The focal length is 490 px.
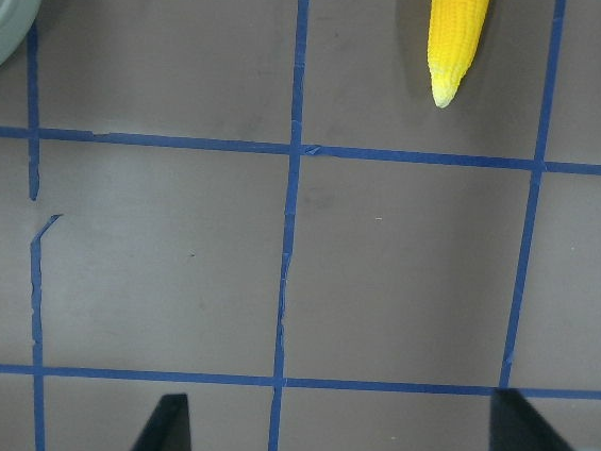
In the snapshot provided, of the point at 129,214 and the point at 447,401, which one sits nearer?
the point at 129,214

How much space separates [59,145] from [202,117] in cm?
13.7

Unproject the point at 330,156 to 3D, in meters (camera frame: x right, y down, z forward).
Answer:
(0.028, -0.066, 0.472)

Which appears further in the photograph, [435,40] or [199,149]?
[199,149]

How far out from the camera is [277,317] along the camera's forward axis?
0.500 metres

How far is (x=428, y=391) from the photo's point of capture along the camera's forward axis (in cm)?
52.1

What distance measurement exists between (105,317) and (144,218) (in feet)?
0.359

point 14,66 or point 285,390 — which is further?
point 285,390

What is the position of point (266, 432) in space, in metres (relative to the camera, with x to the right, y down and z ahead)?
(-0.036, 0.219, 0.523)

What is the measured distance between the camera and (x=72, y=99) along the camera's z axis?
0.454 m

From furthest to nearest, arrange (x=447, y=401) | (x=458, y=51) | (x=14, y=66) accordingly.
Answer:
(x=447, y=401) > (x=14, y=66) > (x=458, y=51)

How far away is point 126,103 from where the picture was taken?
45.6 cm

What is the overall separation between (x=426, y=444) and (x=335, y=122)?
0.354 metres

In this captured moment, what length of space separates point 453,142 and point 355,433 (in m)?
0.319

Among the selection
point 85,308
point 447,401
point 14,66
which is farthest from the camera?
point 447,401

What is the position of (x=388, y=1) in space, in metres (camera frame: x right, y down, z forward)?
(0.080, -0.204, 0.448)

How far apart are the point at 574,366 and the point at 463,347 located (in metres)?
0.124

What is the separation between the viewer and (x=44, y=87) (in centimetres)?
45.1

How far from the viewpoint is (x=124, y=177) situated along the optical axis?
469mm

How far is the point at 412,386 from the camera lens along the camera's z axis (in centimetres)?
51.9

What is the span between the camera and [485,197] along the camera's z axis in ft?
1.590

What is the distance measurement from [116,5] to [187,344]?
32.7 centimetres

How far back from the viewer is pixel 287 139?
1.534 feet
